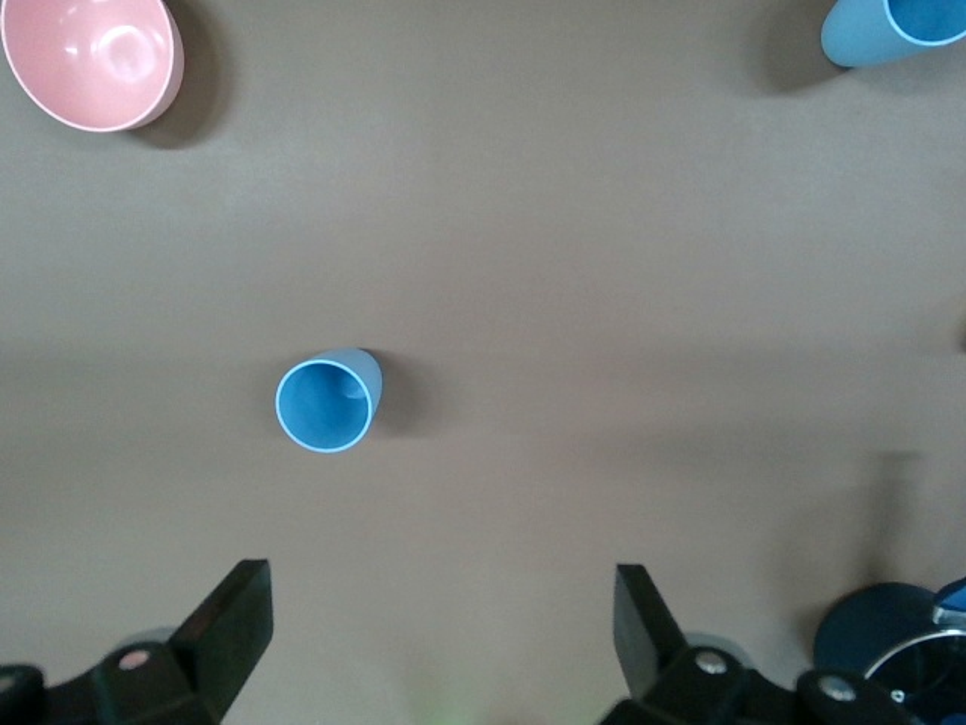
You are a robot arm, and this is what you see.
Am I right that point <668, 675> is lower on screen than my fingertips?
Yes.
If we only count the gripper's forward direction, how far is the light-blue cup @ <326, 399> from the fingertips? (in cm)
38.6 cm forward.
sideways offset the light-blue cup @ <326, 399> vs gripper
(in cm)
Around 13.6 cm to the left.
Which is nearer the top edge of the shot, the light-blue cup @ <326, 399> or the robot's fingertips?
The light-blue cup @ <326, 399> is closer to the top edge than the robot's fingertips.
